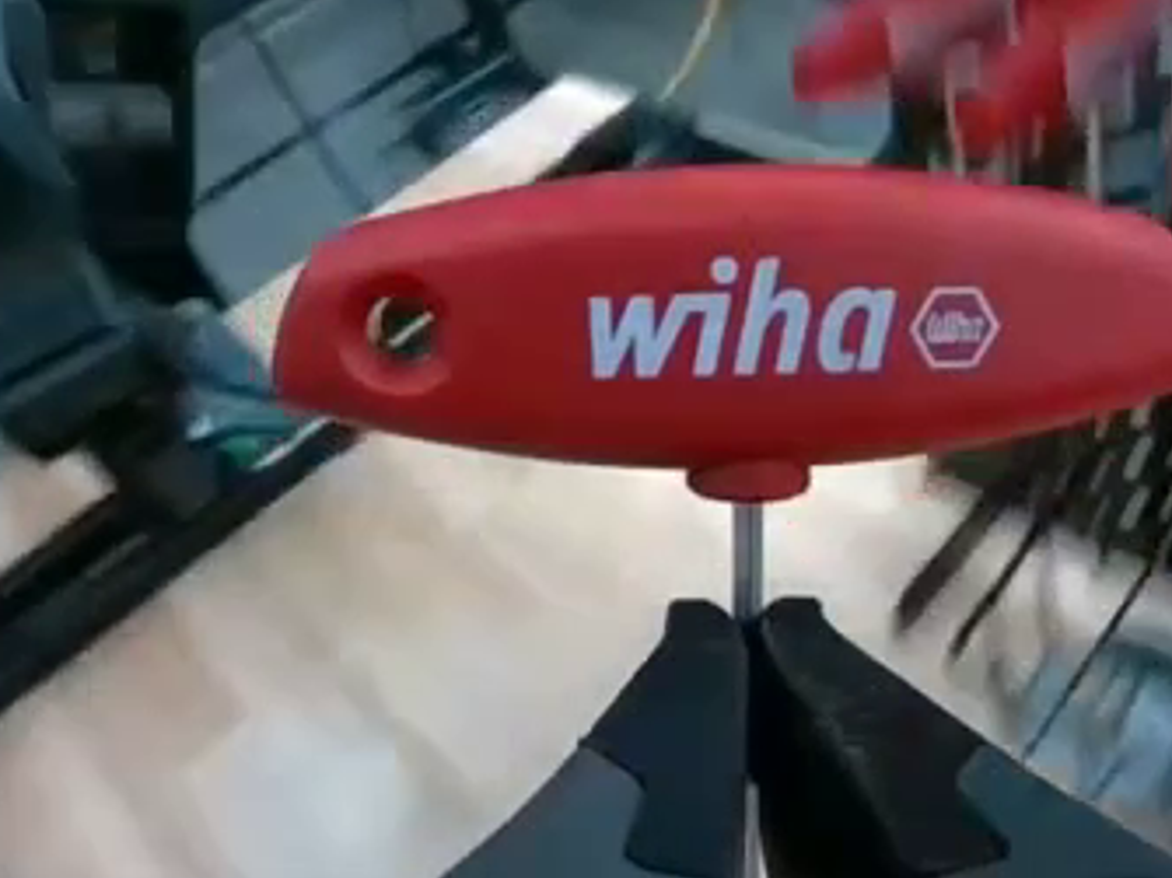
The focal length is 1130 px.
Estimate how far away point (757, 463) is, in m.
0.10
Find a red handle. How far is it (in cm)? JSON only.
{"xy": [725, 323], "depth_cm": 8.8}
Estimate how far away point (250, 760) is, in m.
0.50
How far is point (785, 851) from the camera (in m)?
0.09
